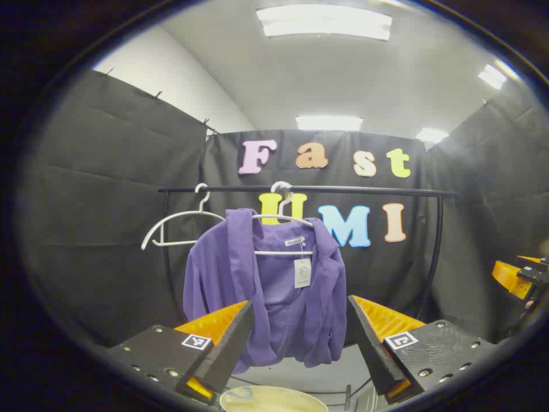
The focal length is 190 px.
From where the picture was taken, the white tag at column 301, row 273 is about 49 cm away.
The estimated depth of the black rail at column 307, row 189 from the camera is 46 cm.
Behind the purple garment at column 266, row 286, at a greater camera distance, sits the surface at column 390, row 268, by 53 cm.
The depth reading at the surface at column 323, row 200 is 124 cm.
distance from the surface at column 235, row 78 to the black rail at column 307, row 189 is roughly 270 cm
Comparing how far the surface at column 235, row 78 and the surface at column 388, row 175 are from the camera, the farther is the surface at column 235, row 78.
